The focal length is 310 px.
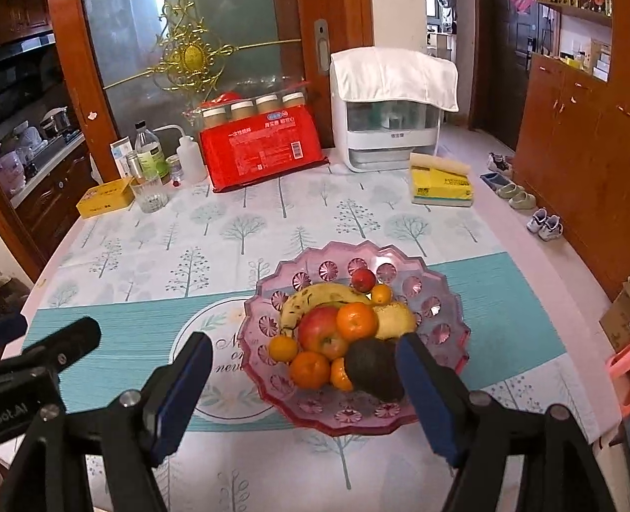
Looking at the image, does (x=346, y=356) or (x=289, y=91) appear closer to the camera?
(x=346, y=356)

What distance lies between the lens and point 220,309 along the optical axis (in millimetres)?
458

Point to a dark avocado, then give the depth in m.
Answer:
(375, 368), 0.287 m

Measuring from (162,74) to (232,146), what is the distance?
1.158 ft

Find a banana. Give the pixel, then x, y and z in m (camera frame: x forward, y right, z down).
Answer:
(323, 296), at (0.404, 0.011, 0.054)

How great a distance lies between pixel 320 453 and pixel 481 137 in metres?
3.346

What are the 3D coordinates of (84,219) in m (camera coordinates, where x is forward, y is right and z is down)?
(0.708, -0.679, -0.109)

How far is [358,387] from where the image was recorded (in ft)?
0.979

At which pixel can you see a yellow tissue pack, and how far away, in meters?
(440, 186), 0.586 meters

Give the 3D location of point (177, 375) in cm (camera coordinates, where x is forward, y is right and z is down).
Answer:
(9.0, -4.6, 4.1)

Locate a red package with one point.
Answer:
(261, 156)

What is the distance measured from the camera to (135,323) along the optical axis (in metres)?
0.441

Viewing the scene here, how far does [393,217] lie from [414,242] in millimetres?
81

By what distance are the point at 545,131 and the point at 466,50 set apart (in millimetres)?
1611

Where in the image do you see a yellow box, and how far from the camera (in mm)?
(106,204), 704 mm

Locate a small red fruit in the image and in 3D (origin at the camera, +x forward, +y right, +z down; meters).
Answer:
(363, 278), at (0.415, 0.067, 0.032)

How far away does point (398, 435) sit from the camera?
0.997 feet

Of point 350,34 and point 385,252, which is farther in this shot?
point 350,34

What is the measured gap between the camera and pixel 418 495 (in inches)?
9.68

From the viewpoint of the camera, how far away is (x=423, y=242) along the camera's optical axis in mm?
540

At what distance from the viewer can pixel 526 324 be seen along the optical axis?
386 millimetres

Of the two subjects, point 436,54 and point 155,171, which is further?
point 436,54

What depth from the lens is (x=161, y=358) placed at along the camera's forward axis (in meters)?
0.395
